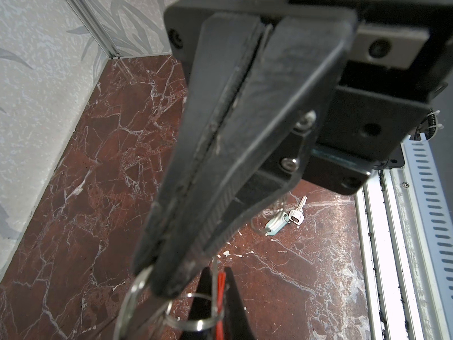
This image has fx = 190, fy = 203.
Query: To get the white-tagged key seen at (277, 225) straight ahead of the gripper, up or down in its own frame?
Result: down
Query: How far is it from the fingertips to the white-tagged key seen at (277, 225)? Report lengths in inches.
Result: 11.0
